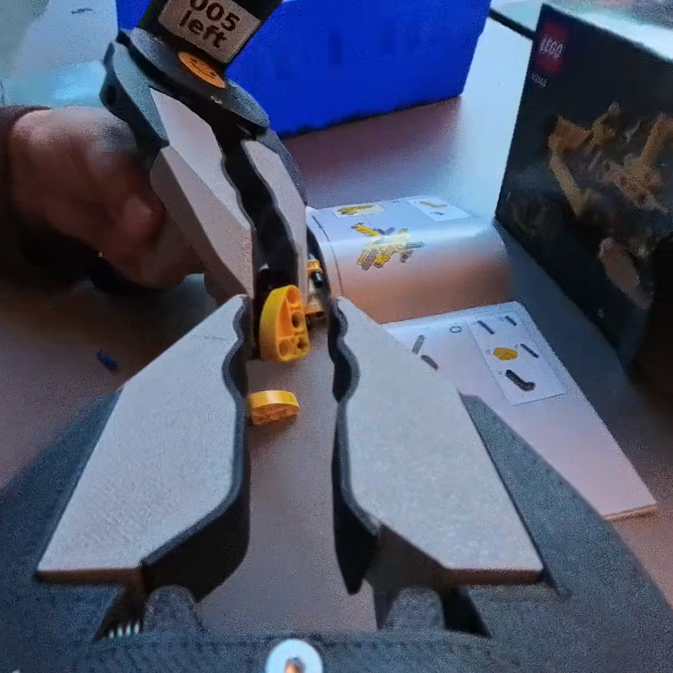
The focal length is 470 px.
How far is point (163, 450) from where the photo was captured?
3.08 inches

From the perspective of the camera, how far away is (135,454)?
0.077 metres

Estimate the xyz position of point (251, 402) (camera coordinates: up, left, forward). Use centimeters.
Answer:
(-3.0, 4.0, 21.3)

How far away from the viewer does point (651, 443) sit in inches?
8.71

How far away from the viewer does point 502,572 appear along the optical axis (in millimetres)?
65

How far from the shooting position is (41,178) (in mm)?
234

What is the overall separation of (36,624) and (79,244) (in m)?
0.271

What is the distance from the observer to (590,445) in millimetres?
217

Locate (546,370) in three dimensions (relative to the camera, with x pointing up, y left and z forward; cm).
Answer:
(-1.7, -10.0, 24.3)

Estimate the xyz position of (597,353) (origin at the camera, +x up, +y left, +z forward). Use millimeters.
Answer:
(-10, -130, 255)

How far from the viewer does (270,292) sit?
6.54 inches

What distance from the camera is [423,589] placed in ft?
0.201

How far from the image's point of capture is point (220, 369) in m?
0.099
